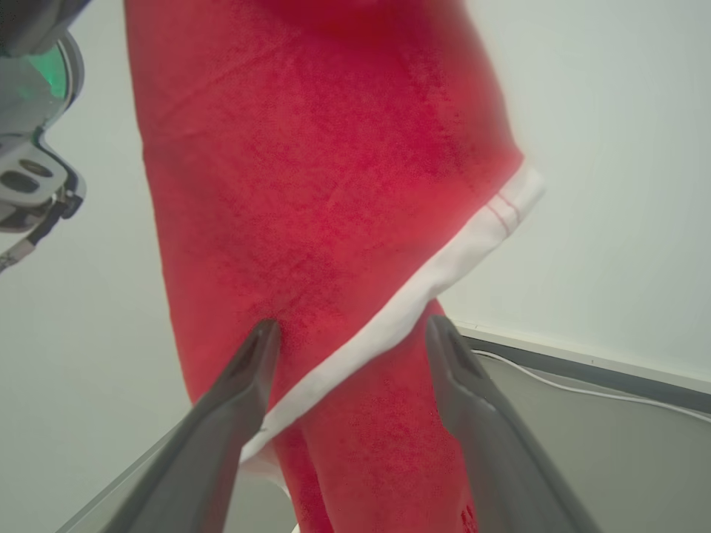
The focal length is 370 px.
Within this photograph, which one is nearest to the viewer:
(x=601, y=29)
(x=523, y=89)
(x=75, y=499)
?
(x=601, y=29)

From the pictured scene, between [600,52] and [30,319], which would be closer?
[600,52]

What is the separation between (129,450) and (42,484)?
13.6 centimetres

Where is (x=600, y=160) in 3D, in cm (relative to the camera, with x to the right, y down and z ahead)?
(31.0, -13.5, 47.7)

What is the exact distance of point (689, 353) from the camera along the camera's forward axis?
1.705ft

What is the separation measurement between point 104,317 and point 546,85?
2.434 ft

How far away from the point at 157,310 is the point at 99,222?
0.180 m

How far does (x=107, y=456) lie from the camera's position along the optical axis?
2.031ft

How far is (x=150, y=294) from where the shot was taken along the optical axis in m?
0.655

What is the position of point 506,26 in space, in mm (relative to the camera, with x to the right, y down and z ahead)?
(185, -294, 469)

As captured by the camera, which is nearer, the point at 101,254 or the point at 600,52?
the point at 600,52

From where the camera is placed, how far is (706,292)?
470mm

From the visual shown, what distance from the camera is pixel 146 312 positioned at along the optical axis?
2.136ft

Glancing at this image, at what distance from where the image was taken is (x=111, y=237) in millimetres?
597

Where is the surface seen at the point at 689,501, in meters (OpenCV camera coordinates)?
(0.453, 0.317, 0.459)

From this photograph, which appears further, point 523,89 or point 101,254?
point 101,254

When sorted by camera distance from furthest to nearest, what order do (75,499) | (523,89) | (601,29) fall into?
(75,499) → (523,89) → (601,29)

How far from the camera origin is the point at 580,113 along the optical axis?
46.6 centimetres

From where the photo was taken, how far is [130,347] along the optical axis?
636 mm

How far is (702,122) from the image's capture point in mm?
398

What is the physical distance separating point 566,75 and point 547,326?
0.397 metres

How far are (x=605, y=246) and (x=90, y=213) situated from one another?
77.4 centimetres

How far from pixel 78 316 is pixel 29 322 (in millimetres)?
63
